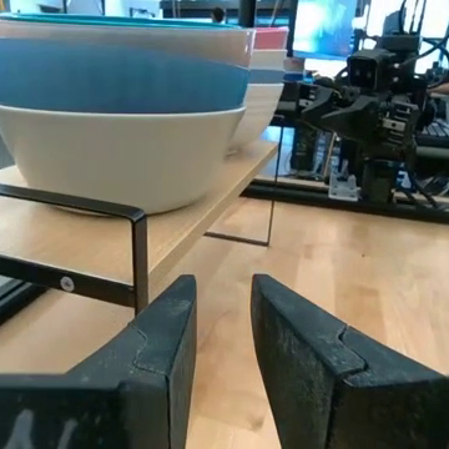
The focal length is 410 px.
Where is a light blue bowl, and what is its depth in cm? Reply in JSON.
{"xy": [44, 75], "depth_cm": 19.2}
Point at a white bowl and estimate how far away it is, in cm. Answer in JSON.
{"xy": [132, 160], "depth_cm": 21.3}
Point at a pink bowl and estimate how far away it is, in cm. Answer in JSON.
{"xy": [271, 36], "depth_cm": 38.1}
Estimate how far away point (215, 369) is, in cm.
35.4
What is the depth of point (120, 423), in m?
0.035
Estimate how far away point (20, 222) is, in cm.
23.7
